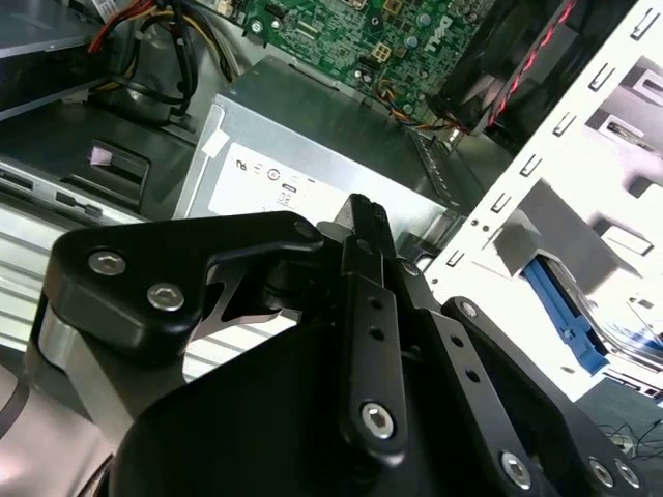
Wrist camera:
> For this image, determine the depth of the spot at pixel 186,159. (in millimetres) Digits only.
338
> For this image, determine the depth of the spot at pixel 625,370. (in millimetres) Digits only.
285
> For this image, determine the depth of the spot at pixel 459,344. (in millimetres) Digits only.
95
> For this image, determine the depth of the spot at pixel 518,387. (in millimetres) Digits only.
98
> For this image, determine the depth of the spot at pixel 335,40. (in millimetres) Digits only.
305
> For this image, determine the depth of the spot at pixel 474,90. (in millimetres) Digits only.
232
> How far is the spot at pixel 275,78 from me, looking through this camera? (in millimetres) Digits only.
273
